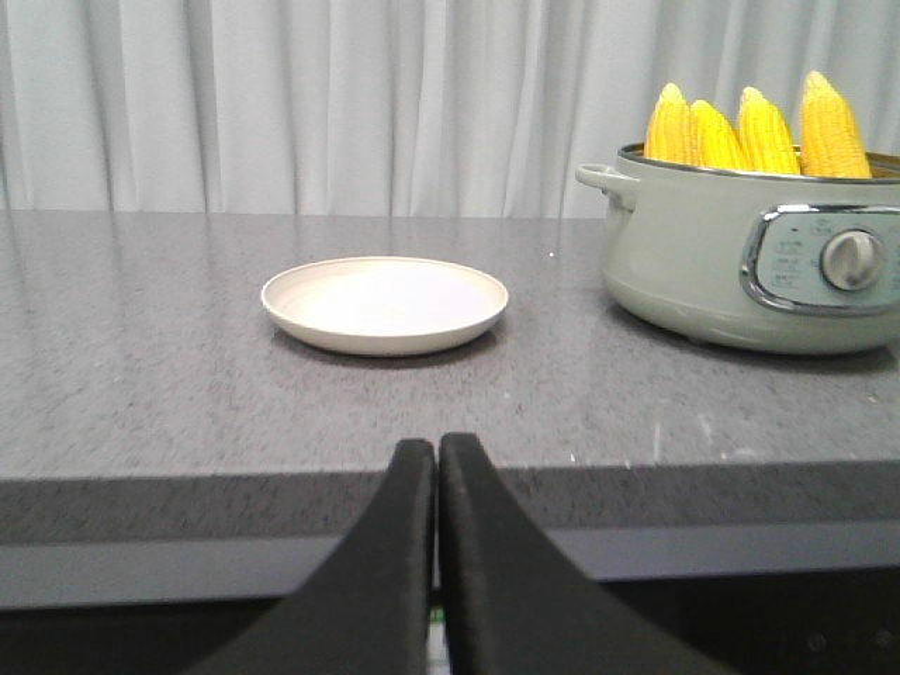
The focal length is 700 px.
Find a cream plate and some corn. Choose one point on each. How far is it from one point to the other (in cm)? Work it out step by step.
Cream plate: at (384, 301), depth: about 59.6 cm
Corn: at (746, 130), depth: about 62.9 cm
Gap across the image: about 35.6 cm
Depth gap = 62.9 - 59.6 = 3.3 cm
Distance = sqrt(gap across the image^2 + depth gap^2) = sqrt(35.6^2 + 3.3^2) = 35.8 cm
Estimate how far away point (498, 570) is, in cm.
7.7
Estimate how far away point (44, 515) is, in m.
0.366
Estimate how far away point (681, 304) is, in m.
0.509
